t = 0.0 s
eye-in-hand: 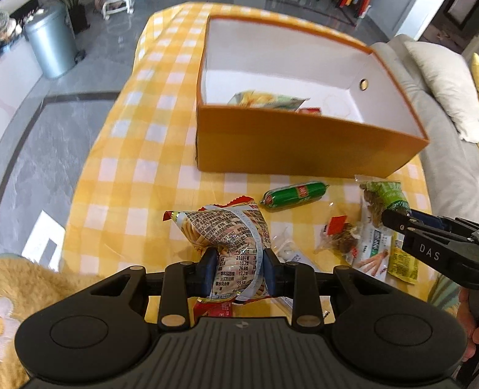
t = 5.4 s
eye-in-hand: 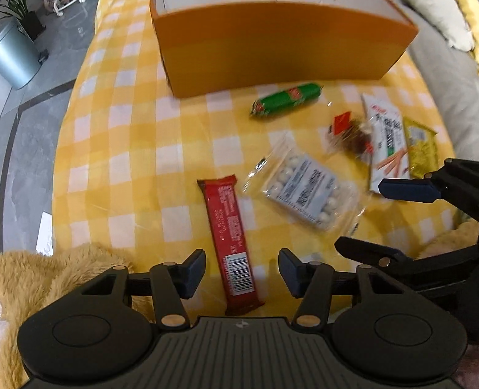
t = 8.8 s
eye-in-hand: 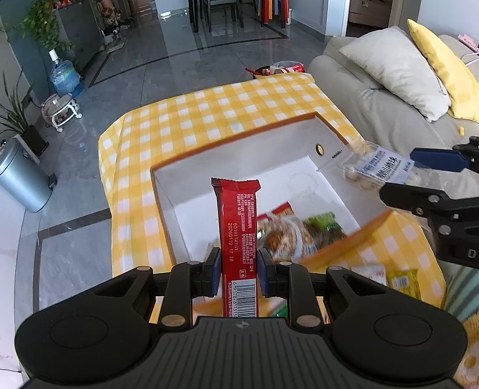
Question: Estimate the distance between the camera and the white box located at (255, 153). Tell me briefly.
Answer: Roughly 0.396 metres from the viewpoint.

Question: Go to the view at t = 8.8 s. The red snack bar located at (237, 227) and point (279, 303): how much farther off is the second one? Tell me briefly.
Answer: Approximately 0.163 metres.

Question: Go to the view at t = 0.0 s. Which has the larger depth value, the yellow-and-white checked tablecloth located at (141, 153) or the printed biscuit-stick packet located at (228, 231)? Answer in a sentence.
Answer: The yellow-and-white checked tablecloth is further away.

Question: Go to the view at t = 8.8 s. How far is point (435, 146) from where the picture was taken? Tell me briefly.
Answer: 0.466 metres.

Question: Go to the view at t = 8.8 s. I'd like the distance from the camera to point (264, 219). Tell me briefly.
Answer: Approximately 0.369 metres.

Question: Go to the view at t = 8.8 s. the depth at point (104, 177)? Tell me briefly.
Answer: 0.606 metres or so.

